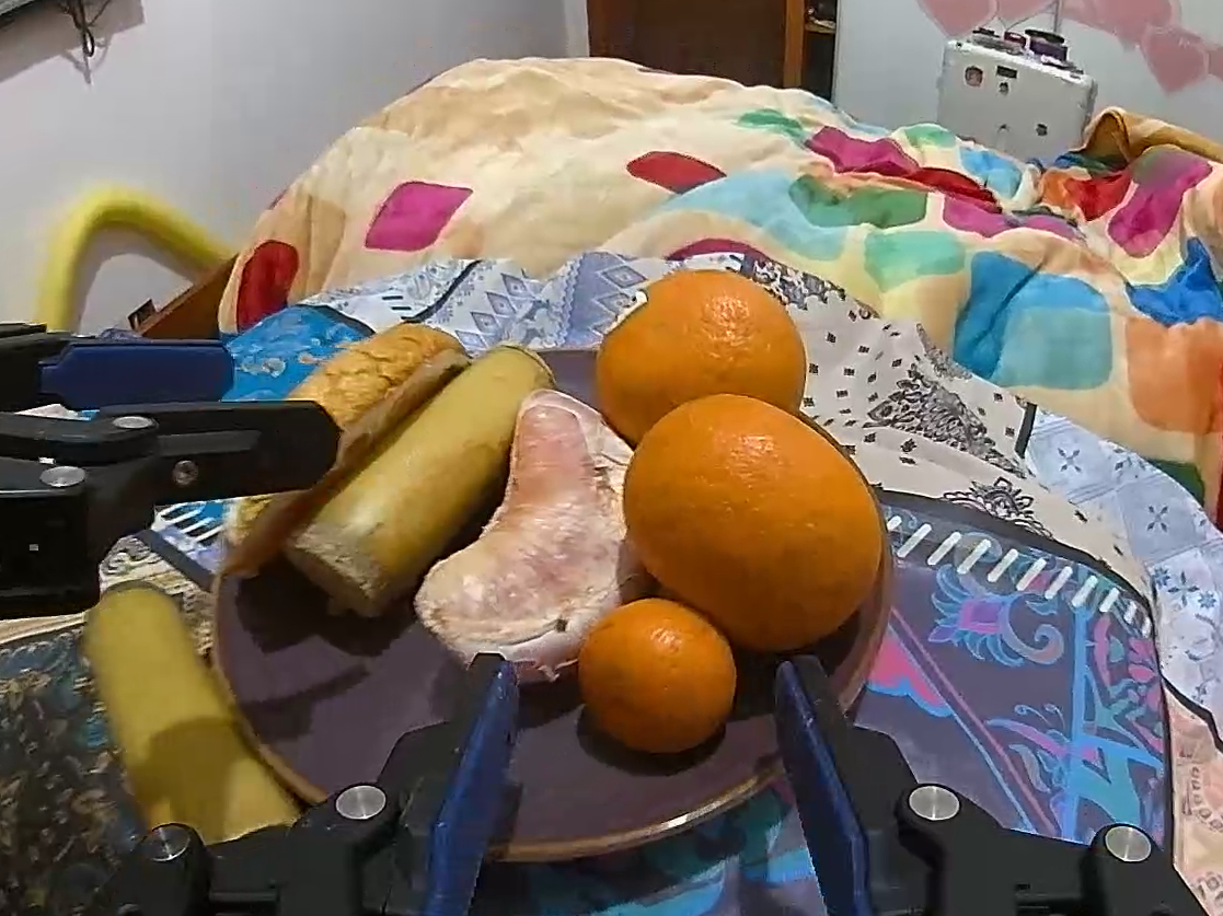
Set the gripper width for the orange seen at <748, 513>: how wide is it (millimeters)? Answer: 60mm
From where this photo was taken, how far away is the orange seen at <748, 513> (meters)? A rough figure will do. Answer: 0.13m
